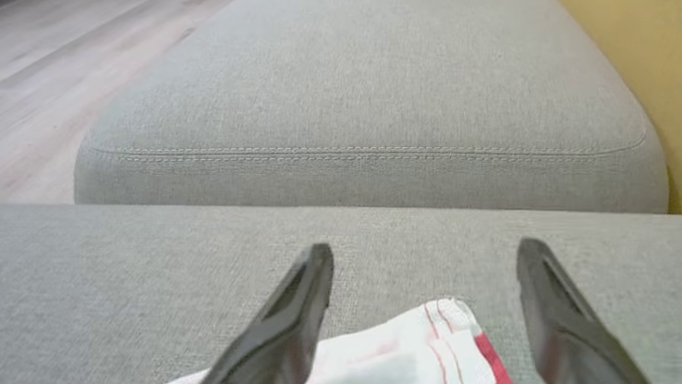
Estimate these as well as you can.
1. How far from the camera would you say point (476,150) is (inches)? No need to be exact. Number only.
14
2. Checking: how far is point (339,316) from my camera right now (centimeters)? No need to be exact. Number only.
19
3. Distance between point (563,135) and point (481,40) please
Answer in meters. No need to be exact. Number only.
0.18
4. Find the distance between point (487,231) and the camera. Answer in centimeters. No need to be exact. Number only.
23
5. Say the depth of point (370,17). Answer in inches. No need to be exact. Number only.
22
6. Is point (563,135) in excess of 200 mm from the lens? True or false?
true
